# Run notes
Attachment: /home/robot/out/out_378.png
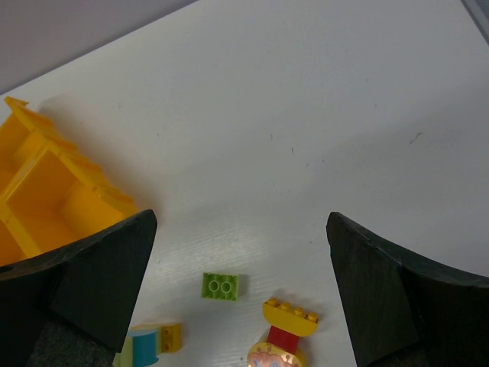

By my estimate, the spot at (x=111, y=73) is 53.3 cm from the camera.
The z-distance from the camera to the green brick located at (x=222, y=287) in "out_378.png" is 36.7 cm.
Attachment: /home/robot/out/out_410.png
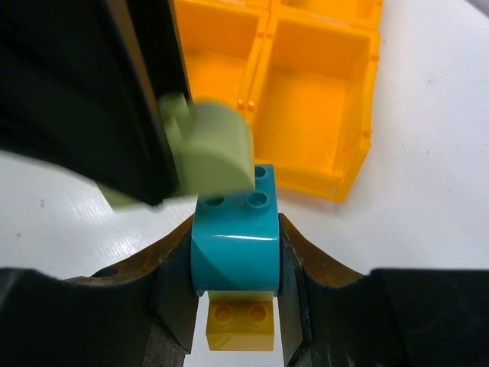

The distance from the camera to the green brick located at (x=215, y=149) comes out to 8.1 cm.
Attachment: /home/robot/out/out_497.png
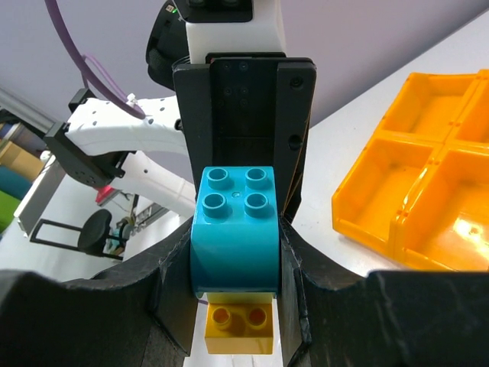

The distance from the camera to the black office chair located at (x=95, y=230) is 188.5 cm.
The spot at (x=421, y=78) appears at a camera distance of 54.6 cm.
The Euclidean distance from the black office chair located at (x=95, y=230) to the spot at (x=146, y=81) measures 151.3 cm.
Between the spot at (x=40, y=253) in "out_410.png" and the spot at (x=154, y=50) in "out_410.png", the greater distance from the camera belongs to the spot at (x=40, y=253) in "out_410.png".
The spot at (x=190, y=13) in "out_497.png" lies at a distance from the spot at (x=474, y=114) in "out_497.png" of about 45.5 cm.
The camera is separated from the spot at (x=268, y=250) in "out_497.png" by 10.5 cm.
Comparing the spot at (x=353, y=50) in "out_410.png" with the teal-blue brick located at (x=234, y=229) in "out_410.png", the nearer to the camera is the teal-blue brick located at (x=234, y=229) in "out_410.png".
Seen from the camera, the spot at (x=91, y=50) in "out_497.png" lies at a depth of 62.5 cm.
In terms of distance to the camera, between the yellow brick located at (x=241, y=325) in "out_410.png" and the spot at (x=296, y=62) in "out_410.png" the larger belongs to the spot at (x=296, y=62) in "out_410.png".
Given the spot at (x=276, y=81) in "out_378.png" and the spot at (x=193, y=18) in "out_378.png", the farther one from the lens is the spot at (x=193, y=18) in "out_378.png".
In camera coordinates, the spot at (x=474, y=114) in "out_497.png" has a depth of 43.7 cm.
